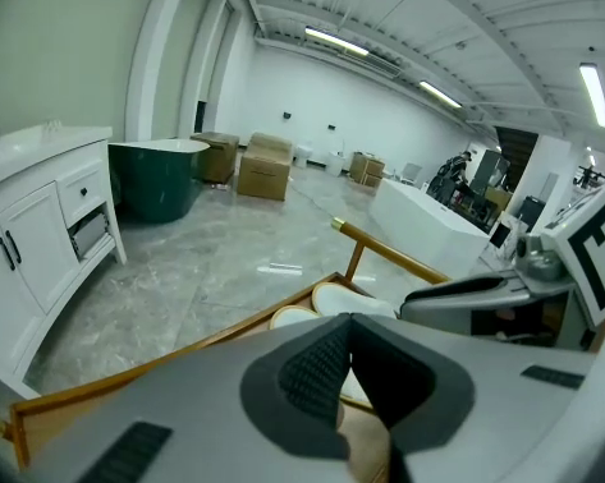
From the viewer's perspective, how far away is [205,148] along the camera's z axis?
5.650 feet

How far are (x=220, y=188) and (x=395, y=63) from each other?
415.1 centimetres

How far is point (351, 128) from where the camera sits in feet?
13.428

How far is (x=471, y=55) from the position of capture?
1335 mm

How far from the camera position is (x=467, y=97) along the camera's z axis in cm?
232.5

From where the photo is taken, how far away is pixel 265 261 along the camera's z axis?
143.3cm

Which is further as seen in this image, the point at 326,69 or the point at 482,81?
the point at 326,69

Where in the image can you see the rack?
(77,400)

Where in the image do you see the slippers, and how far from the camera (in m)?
(343, 300), 0.363 m

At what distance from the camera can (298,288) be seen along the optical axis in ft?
4.200

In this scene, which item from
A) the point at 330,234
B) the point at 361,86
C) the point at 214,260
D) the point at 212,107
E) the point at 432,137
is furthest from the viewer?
the point at 432,137

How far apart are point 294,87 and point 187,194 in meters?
3.773

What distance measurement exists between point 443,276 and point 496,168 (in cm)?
503.7

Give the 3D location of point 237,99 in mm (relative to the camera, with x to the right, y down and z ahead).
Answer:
(-1489, -2881, 3406)

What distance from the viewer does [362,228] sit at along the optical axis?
2.237m

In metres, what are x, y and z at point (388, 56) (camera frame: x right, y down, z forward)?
(1.530, -3.705, 2.570)

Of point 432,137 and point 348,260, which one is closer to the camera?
point 348,260

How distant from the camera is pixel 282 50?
316.4 centimetres

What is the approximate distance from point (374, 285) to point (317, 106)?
4.257 metres
